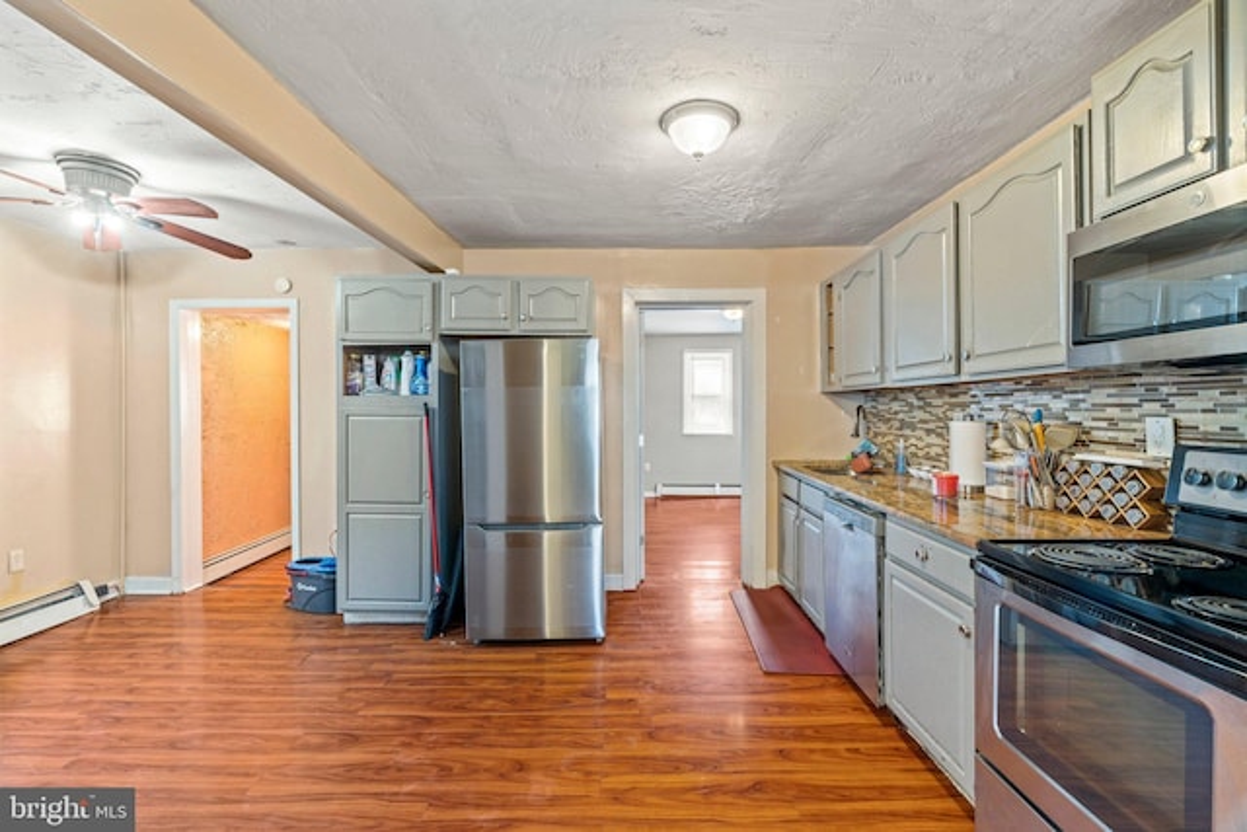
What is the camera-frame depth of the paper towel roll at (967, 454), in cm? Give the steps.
Opposite edges: (967, 419), (967, 488)
Real size across the view ≈ 30.5 cm
Size in pixels = 488 - 419 = 69 px
Focal length ≈ 530 px
Distance = focal length × real size / size in pixels = 530 × 30.5 / 69 = 234.3 cm
